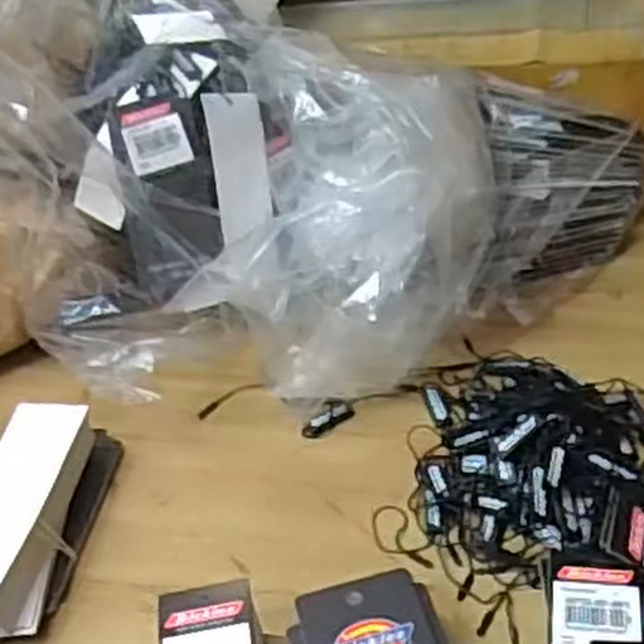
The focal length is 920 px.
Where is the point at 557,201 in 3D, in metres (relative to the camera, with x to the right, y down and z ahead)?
(0.139, -0.071, 0.545)

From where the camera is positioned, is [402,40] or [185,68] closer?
[185,68]

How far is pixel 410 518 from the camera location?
440 mm

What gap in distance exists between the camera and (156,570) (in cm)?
43.5

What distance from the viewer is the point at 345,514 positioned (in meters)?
0.447

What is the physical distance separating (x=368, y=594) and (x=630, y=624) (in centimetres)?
10.6

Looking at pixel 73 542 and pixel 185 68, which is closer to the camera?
pixel 73 542

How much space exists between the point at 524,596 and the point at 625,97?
0.403 metres

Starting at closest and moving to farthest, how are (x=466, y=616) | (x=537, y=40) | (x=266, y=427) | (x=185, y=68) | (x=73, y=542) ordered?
(x=466, y=616), (x=73, y=542), (x=266, y=427), (x=185, y=68), (x=537, y=40)

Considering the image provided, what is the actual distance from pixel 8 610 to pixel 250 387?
0.616 ft

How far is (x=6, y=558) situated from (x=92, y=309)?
0.410 feet

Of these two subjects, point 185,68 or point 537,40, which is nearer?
point 185,68

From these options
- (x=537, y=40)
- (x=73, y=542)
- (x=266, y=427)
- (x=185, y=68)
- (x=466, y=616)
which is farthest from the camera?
(x=537, y=40)

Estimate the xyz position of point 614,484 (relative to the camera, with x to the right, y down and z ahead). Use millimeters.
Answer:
(134, 74, 417)

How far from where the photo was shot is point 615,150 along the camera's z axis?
57.0 cm

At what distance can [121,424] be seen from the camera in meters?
0.508

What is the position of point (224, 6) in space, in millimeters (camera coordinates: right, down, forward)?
(-64, -206, 616)

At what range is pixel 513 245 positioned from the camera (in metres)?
0.539

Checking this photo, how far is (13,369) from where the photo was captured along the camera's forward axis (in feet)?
1.888

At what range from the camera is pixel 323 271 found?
49.3cm

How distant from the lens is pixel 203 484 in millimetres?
474

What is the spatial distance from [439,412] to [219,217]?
17.1cm

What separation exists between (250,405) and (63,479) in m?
0.113
